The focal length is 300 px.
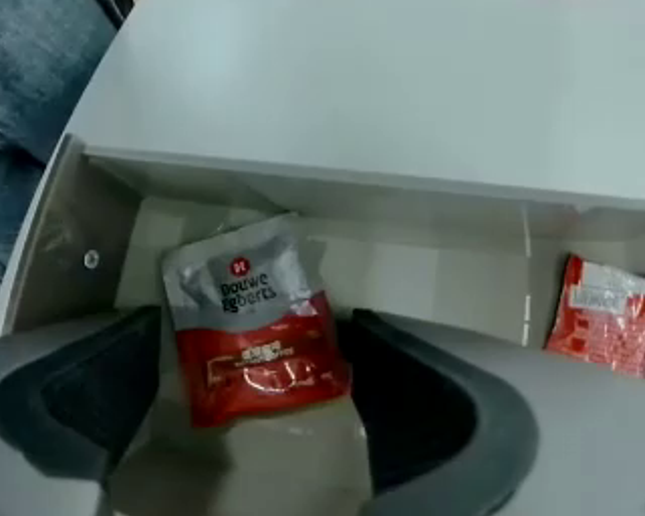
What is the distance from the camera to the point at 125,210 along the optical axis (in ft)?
0.39

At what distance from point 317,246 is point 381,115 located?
7.4 cm

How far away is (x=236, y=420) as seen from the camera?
12.4 centimetres

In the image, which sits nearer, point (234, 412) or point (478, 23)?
point (234, 412)

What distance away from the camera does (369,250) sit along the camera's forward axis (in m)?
0.13

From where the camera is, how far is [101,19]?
0.13m

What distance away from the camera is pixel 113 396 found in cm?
7.0

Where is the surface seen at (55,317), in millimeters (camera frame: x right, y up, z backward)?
(-98, -30, -92)

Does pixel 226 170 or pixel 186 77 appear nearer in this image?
pixel 226 170

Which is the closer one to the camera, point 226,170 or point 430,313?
point 226,170

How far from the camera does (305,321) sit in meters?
0.12

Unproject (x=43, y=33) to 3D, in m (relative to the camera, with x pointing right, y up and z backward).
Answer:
(-0.155, 0.118, -0.092)

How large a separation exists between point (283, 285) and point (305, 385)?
39mm

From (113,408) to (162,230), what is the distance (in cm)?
7.9

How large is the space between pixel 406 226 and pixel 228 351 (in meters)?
0.09

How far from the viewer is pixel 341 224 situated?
13.0 cm

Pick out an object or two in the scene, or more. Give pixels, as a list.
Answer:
- small red packet [603, 313]

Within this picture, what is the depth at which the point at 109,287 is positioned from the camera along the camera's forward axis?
0.389 feet
